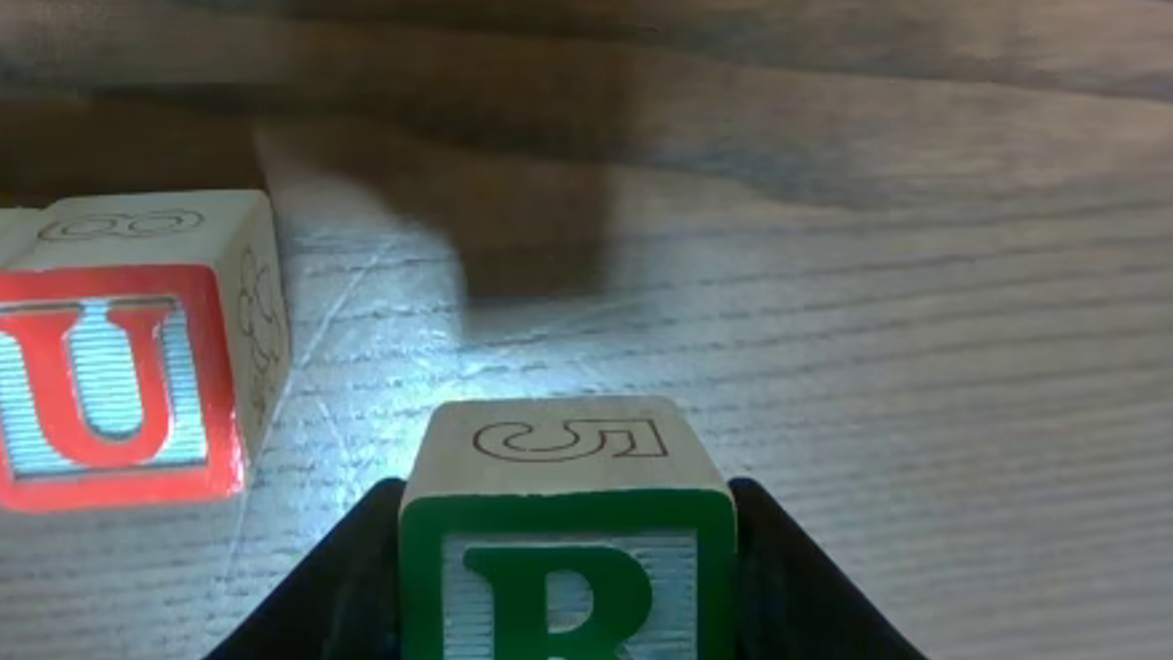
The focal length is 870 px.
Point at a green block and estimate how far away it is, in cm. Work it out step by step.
Position in the image: (567, 525)
Edges: (402, 550), (733, 550)
Apparent span = 733 - 402 = 331 px
Physical span ≈ 2.9 cm
Depth = focal length · physical span / apparent span = 870 · 2.9 / 331 = 7.6 cm
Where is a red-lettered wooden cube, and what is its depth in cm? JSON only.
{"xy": [116, 340], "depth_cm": 9.6}
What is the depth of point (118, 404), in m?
0.099
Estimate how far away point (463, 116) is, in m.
0.123
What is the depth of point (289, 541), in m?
0.141
